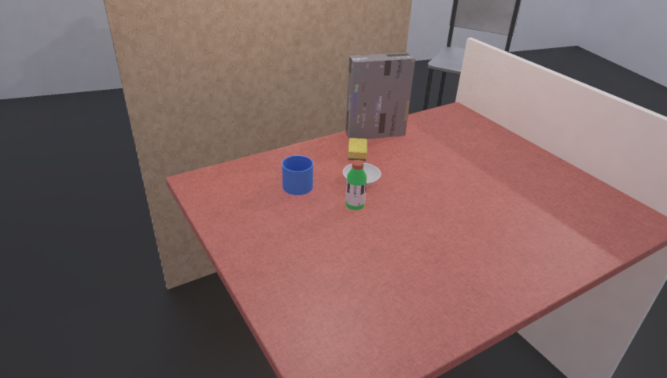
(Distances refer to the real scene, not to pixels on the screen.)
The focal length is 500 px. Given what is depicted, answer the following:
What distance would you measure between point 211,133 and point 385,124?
2.148 feet

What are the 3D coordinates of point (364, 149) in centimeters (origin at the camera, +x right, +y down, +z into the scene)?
(9.5, -12.2, 153.3)

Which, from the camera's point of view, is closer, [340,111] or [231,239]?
[231,239]

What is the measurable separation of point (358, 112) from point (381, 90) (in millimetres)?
97

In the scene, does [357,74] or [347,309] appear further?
[357,74]

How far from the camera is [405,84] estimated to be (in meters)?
1.570

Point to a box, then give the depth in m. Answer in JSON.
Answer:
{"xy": [378, 94], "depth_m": 1.567}

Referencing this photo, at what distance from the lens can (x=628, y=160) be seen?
139.8 cm

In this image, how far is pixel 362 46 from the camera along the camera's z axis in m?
2.000

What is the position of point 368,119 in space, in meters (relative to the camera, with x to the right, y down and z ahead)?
(0.113, -0.224, 1.608)

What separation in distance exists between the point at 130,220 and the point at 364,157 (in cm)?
147.5

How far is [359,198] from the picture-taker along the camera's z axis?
130.5 cm

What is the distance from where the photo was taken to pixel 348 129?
1639mm

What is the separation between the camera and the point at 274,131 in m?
1.985

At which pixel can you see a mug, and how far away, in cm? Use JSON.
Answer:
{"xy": [297, 179], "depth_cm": 134.3}

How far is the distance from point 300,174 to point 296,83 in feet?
2.283

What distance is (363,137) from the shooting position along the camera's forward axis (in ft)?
5.387

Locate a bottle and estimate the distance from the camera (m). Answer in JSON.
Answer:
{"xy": [355, 186], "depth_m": 1.282}

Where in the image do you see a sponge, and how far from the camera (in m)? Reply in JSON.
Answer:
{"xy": [357, 149], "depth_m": 1.531}

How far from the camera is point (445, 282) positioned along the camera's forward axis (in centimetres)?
111.7
